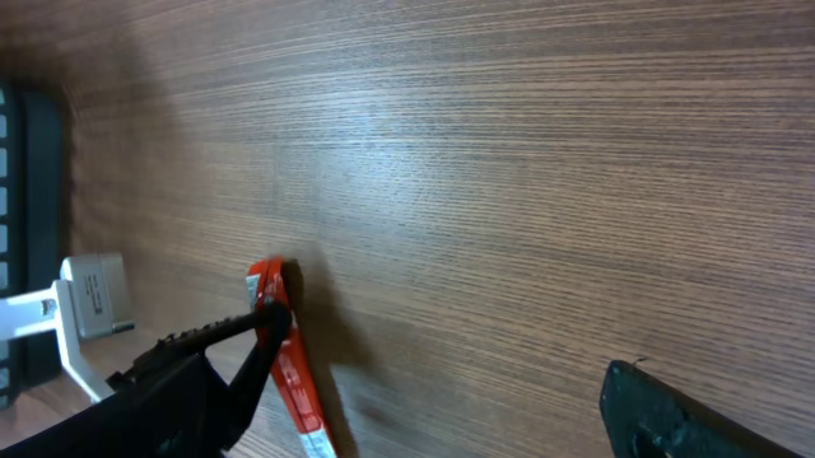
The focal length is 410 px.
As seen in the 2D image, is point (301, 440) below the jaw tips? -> Yes.
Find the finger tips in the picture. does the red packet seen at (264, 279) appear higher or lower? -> In the picture, the red packet seen at (264, 279) appears higher than the finger tips.
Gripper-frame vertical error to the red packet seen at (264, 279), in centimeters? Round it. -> Move 8 centimetres down.
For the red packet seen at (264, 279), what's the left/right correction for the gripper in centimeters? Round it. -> About 10 centimetres left.
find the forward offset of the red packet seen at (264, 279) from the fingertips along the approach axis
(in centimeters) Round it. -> Approx. 17 centimetres.
